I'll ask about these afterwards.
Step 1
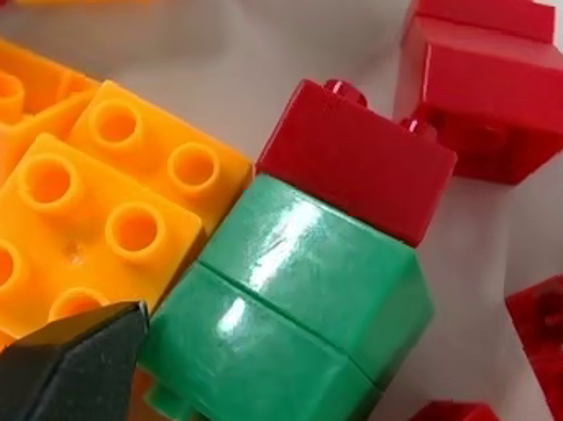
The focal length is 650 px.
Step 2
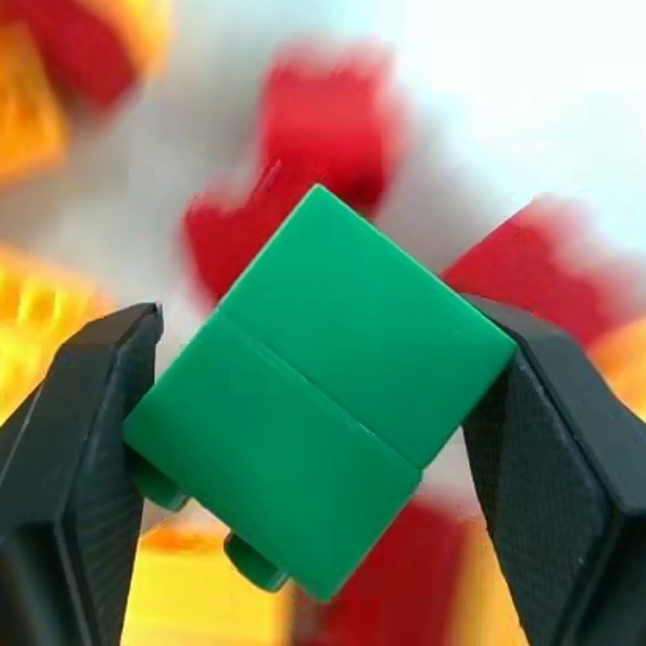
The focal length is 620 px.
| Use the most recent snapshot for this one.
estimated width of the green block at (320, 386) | 1.3 in |
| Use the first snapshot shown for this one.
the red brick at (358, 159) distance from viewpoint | 4.1 in |
